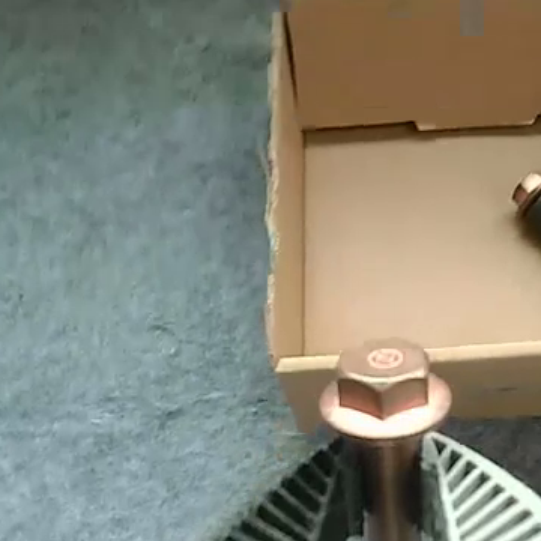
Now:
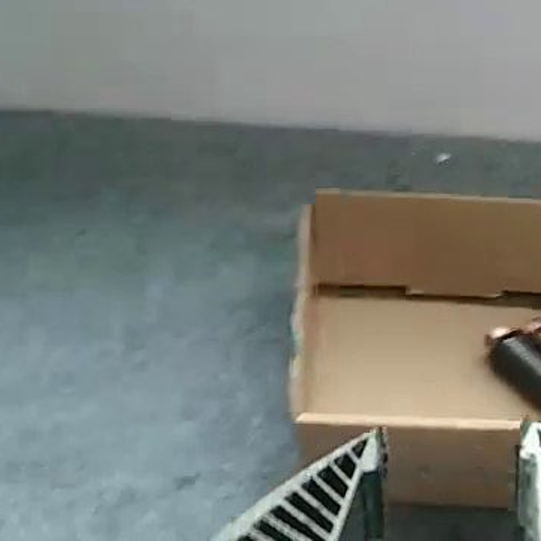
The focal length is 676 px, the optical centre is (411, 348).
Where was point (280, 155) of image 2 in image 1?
out of view
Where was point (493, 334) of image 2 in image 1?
[527, 185]
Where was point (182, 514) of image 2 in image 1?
[171, 458]
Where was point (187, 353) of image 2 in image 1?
[148, 248]
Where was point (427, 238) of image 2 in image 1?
[431, 56]
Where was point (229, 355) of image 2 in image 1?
[199, 244]
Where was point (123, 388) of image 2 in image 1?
[79, 303]
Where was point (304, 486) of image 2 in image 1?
on the gripper
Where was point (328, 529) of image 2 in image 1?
on the gripper
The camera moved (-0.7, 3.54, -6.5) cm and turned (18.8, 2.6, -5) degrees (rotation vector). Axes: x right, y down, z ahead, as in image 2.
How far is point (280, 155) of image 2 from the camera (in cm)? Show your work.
Match in image 1: out of view, so can't triangulate
Depth ≈ 44.8 cm
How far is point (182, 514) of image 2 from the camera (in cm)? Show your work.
Match in image 1: (171, 458)
Lens distortion: small
Without the rotation = (171, 458) rotated by (-18.8, -2.6, 5) degrees = (86, 685)
Parallax in y = 685 − 514 = 171 px
Pixels from centre = 685 − 348 = 337 px
Depth = (focal length × move down − pixels from centre × move ahead) / parallax = (676 × 3.54 − 337 × (-6.5)) / 171 = (2393.04 − (-2190.5)) / 171 = 4583.54 / 171 = 26.8 cm
